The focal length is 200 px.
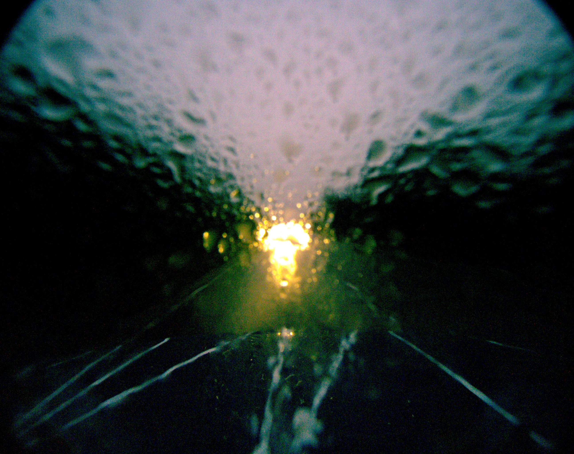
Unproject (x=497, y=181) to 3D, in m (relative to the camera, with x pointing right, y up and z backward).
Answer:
(12.13, 2.79, -11.68)

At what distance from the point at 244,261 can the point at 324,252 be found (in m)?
5.15

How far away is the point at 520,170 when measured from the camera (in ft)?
32.4

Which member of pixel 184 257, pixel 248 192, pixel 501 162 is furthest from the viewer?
pixel 248 192

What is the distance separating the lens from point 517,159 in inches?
385

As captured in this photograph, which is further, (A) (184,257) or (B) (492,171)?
(A) (184,257)

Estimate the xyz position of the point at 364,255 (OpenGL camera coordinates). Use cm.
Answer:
(402, -140, -1064)

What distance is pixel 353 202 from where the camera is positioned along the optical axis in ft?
109

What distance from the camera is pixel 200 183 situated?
140ft

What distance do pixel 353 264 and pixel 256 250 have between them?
314 inches

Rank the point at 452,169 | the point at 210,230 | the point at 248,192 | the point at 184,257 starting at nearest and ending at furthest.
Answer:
the point at 452,169, the point at 184,257, the point at 210,230, the point at 248,192

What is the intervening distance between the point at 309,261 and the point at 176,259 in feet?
41.9

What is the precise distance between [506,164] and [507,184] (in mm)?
2133

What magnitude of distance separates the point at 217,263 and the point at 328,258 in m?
5.46

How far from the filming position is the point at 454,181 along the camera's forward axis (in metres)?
13.3

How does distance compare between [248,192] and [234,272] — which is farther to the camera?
[248,192]

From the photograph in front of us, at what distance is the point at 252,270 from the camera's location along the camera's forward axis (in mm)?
7854

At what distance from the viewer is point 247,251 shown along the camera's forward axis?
14.3 m

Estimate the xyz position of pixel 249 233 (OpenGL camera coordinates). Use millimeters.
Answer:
(-8438, -1011, -43705)

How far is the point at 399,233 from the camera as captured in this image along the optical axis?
1710cm

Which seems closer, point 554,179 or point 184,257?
point 554,179

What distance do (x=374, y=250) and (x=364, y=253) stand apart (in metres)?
1.37

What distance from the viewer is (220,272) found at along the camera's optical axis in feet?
26.3
